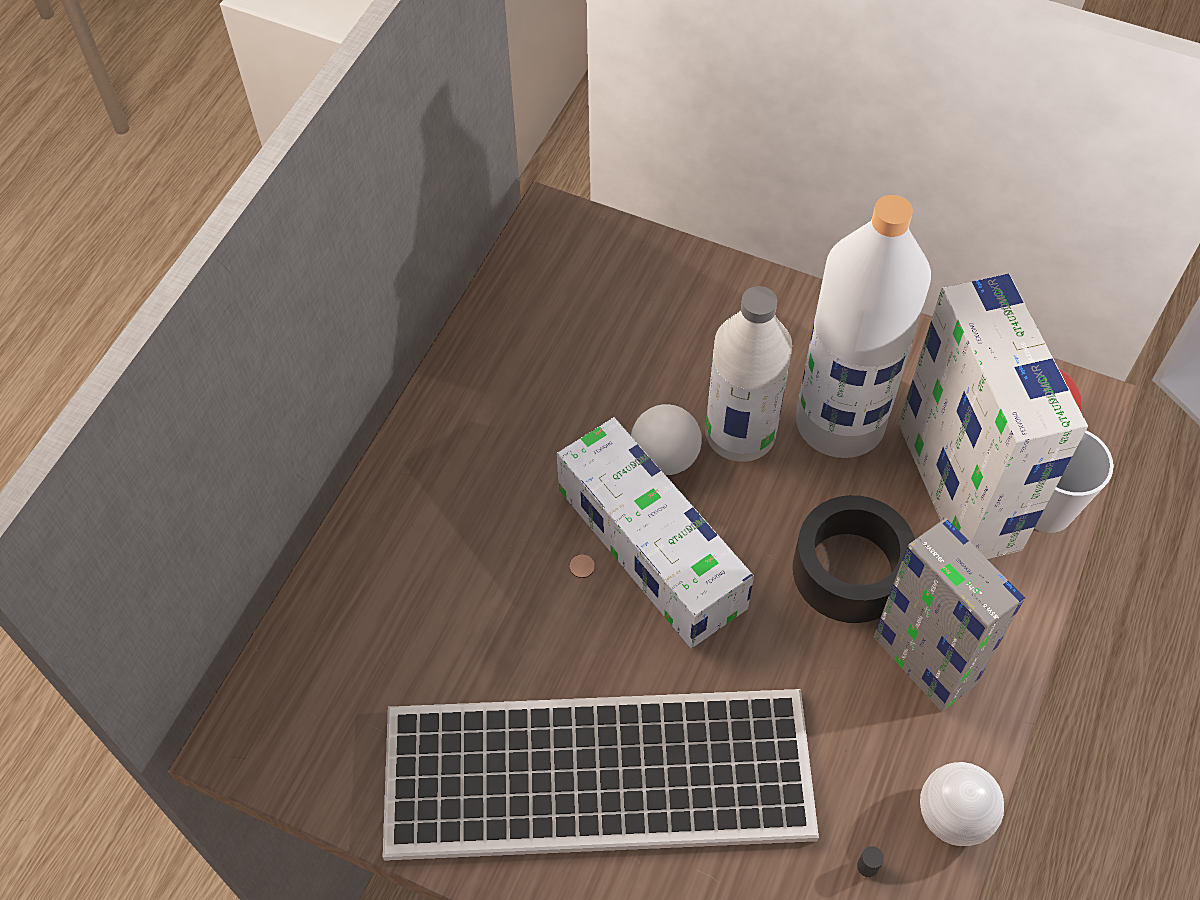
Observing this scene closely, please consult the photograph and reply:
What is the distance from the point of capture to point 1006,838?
6.835ft

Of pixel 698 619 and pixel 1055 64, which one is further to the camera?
pixel 1055 64

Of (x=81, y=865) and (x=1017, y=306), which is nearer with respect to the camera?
(x=1017, y=306)

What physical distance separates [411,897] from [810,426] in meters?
1.04

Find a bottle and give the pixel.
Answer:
(863, 332)

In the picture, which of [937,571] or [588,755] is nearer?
[937,571]

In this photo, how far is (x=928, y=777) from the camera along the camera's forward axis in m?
1.19

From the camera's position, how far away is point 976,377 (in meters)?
1.20

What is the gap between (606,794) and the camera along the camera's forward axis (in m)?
1.21

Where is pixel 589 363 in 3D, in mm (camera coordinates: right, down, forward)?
(-11, -87, 1452)

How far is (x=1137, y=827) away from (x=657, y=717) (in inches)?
45.70

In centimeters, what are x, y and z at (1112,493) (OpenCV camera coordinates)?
(84.0, 7.1, 237.5)

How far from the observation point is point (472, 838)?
1188 millimetres

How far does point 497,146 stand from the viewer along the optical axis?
1507 millimetres

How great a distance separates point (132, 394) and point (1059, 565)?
826 millimetres

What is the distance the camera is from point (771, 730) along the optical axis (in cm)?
123.4

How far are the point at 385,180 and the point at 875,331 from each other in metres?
0.45

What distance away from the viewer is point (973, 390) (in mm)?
1208

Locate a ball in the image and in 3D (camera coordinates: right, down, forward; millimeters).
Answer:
(962, 804), at (288, 282, 1152)
